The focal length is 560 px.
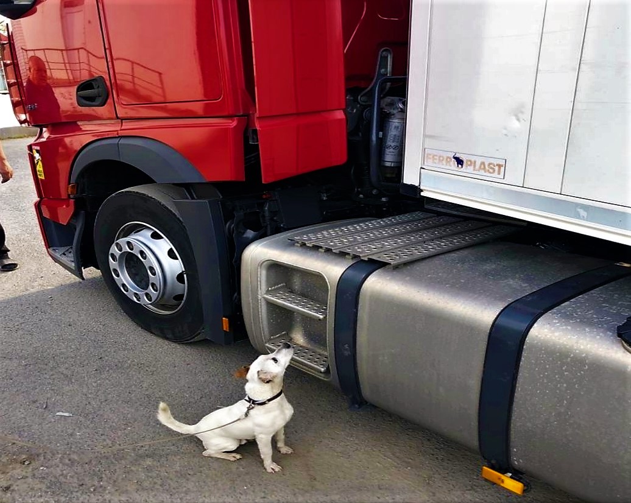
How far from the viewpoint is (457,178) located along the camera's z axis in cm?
225

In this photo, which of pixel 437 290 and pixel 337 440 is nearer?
pixel 437 290

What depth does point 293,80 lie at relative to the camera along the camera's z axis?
276 centimetres

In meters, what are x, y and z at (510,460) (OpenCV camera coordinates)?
(0.68, 0.73, 1.96)

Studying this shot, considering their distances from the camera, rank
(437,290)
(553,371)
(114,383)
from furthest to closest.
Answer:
(114,383) > (437,290) > (553,371)

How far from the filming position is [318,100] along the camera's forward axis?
288cm

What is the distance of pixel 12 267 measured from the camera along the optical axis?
5.29m

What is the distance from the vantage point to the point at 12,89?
164 inches

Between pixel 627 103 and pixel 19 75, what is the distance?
3811 mm

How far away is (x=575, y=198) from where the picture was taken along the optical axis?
1.88m

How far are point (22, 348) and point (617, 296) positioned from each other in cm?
345

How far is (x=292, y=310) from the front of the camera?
105 inches

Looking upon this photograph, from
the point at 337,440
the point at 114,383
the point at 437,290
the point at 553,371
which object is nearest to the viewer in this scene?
the point at 553,371

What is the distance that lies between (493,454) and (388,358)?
51 cm

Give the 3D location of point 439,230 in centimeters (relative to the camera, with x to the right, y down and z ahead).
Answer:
(60, -10, 275)

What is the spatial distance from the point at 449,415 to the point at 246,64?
183cm

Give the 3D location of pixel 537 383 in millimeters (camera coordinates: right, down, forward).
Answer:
(709, 421, 1799)

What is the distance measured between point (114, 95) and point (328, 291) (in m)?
1.76

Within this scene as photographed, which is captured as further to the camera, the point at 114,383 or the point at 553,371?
the point at 114,383

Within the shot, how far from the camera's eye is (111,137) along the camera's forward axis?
10.9 ft

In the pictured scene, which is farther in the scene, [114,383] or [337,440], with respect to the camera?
[114,383]

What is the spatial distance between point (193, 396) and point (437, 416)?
1.46m

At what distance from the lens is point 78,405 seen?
2.99m
